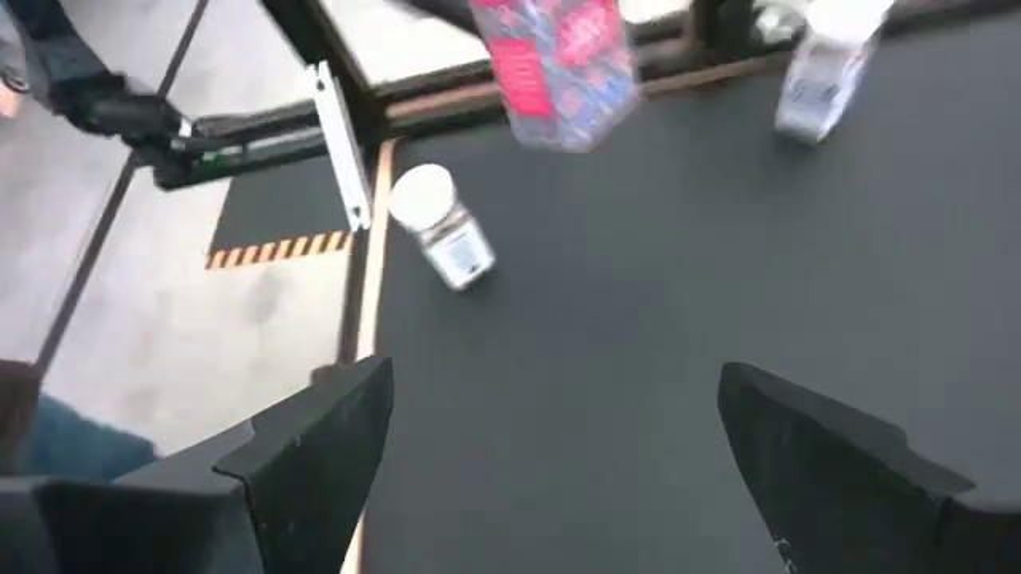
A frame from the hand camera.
Depth estimate for the white round lid seen at 423,196, please. Report lengths in centimeters. 36.8
Any idea how wide the white round lid seen at 423,196 is (centimeters)? 4.9
